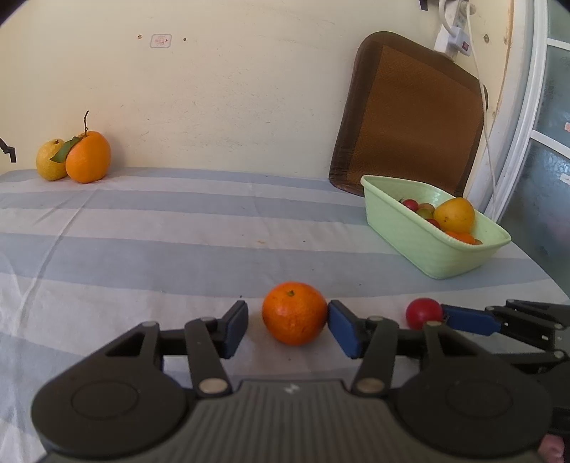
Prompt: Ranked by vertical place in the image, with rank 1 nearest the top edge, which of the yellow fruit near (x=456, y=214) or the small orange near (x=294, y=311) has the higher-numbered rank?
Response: The small orange

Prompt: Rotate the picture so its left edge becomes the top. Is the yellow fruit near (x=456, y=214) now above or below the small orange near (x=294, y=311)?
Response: Below

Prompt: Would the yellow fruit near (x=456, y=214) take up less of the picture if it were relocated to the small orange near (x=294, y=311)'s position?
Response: No

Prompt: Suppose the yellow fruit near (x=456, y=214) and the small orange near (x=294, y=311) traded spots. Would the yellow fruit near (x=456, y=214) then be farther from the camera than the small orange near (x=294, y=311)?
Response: No

